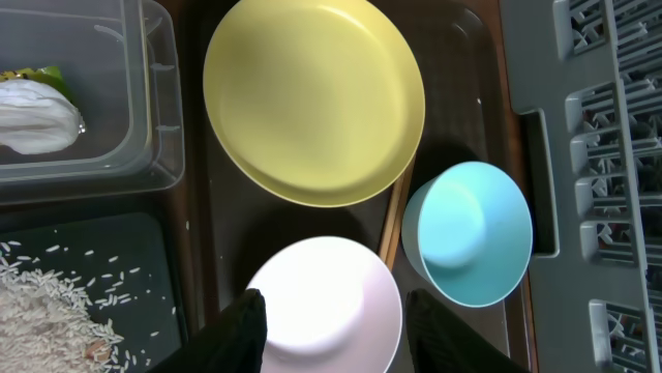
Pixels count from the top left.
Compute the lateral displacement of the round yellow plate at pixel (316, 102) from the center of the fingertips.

Looks like 15 millimetres to the left.

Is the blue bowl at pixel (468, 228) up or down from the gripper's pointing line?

Move the gripper down.

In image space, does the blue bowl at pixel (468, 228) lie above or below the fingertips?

The blue bowl at pixel (468, 228) appears above the fingertips in the photo.

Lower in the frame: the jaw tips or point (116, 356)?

In the frame, point (116, 356) appears lower than the jaw tips.

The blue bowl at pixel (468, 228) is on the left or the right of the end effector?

It's right for the blue bowl.

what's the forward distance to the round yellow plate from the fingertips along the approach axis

218 millimetres forward.

